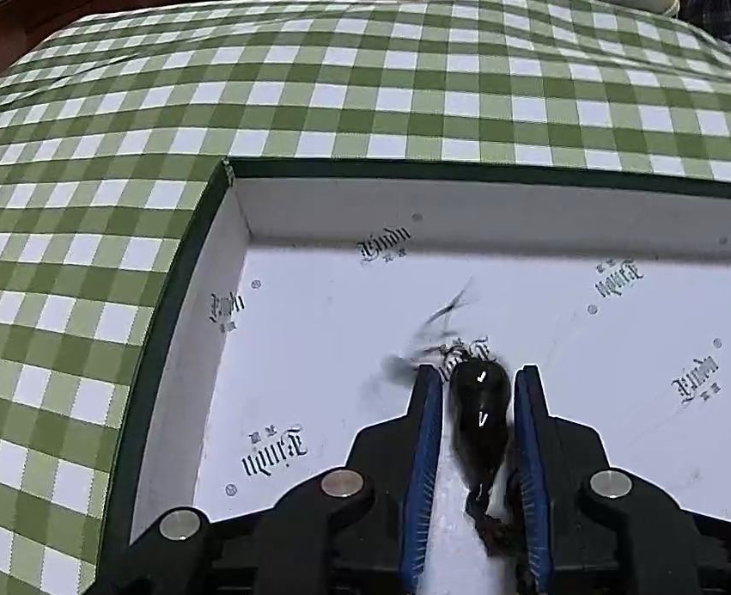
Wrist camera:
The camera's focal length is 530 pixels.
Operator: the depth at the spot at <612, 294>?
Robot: 155 mm.
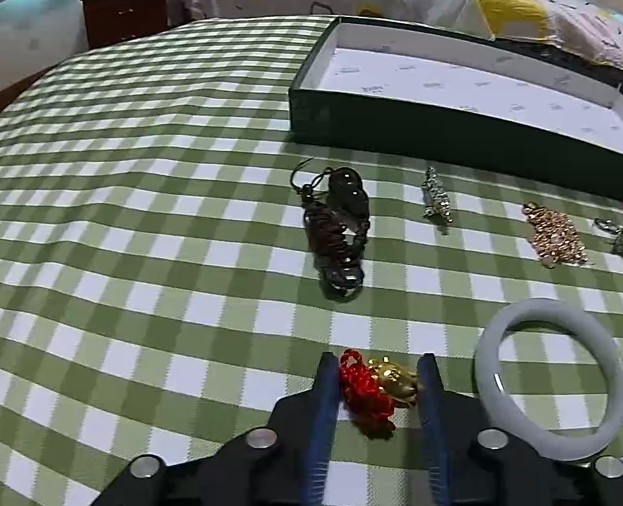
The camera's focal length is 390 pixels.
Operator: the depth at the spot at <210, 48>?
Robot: 373 mm.
